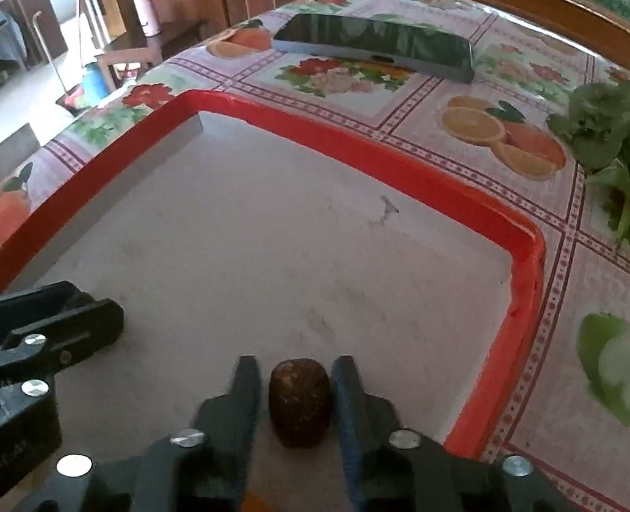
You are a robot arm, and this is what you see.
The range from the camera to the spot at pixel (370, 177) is 7 inches.
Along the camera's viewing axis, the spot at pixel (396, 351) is 5 inches out.
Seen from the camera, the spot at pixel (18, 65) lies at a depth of 96 inches.
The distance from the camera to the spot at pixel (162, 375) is 5 inches.
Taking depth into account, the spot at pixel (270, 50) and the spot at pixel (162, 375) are 10 inches apart.
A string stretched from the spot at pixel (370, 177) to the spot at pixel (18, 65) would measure 161 inches.
